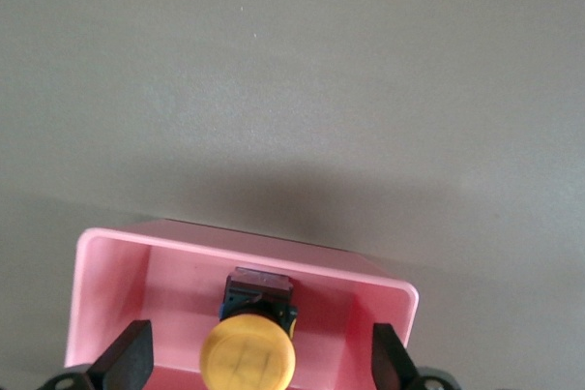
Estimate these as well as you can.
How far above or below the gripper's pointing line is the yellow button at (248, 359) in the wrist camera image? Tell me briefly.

Target offset 0.1 inches down.

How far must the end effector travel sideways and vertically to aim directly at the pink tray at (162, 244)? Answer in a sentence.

1.6 inches left and 1.6 inches up should do it.

